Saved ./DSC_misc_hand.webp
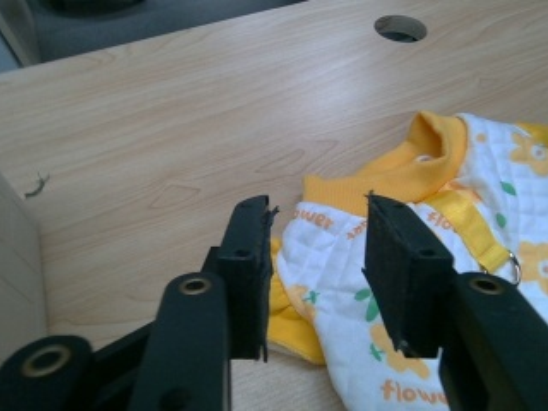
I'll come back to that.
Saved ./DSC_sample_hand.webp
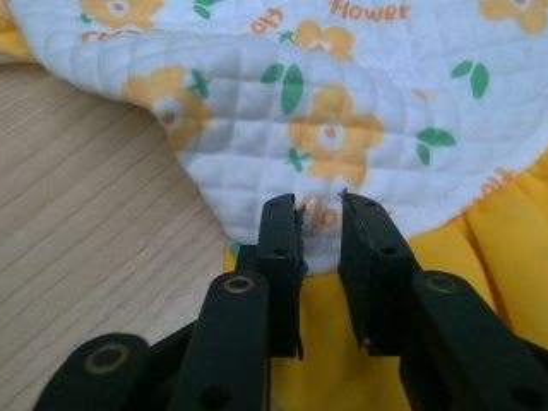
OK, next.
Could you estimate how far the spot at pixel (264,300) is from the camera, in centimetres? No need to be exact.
About 6 centimetres.
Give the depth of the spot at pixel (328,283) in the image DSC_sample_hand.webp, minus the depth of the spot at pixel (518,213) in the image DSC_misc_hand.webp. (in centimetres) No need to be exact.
-11 centimetres.
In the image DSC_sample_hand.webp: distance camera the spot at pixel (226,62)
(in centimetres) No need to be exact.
About 11 centimetres.
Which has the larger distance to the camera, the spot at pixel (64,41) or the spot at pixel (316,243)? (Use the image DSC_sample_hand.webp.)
The spot at pixel (64,41).
